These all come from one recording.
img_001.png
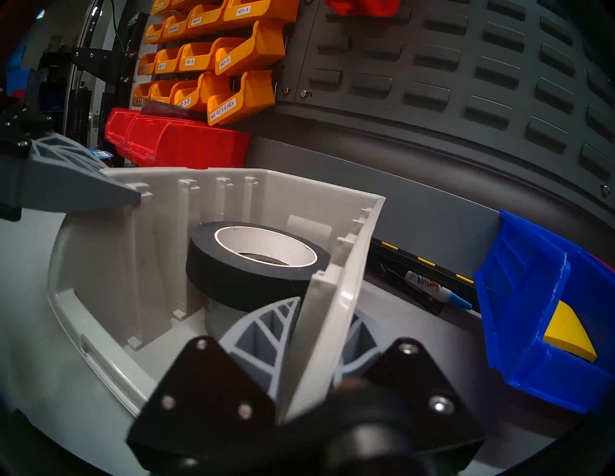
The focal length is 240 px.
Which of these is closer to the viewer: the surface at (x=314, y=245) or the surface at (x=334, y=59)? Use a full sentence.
Of the surface at (x=314, y=245) and the surface at (x=334, y=59), nearest the camera position is the surface at (x=314, y=245).
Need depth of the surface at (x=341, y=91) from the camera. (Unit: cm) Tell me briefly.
The depth of the surface at (x=341, y=91) is 31.2 cm.
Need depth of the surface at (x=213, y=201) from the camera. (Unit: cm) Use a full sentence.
The z-distance from the camera to the surface at (x=213, y=201) is 19.4 cm.
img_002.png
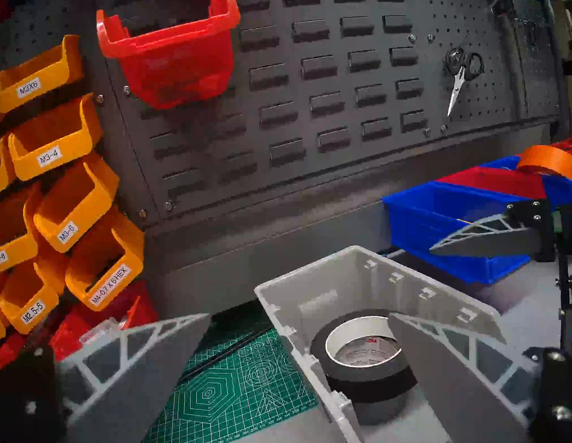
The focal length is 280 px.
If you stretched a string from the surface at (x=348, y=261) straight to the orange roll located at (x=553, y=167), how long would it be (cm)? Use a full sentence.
distance from the surface at (x=348, y=261) to the orange roll located at (x=553, y=167) is roughly 32.1 cm
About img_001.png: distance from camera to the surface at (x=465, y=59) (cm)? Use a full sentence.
The camera sees the surface at (x=465, y=59) at a depth of 22.2 cm.
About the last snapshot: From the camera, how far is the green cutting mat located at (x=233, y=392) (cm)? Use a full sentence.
Looking through the camera, the green cutting mat located at (x=233, y=392) is about 32.6 cm away.
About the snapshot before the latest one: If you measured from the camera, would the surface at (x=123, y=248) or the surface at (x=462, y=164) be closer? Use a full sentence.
Looking at the surface at (x=123, y=248) and the surface at (x=462, y=164), what sits nearer the lens is the surface at (x=123, y=248).
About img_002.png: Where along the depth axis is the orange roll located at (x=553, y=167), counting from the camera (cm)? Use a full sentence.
The distance between the lens and the orange roll located at (x=553, y=167) is 31.4 cm.
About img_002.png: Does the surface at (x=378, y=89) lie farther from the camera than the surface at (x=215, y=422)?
yes
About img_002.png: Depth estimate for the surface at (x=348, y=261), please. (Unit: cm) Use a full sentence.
The camera is separated from the surface at (x=348, y=261) by 35.2 cm.
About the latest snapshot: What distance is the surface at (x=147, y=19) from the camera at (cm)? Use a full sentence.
The z-distance from the camera to the surface at (x=147, y=19) is 30.5 cm.
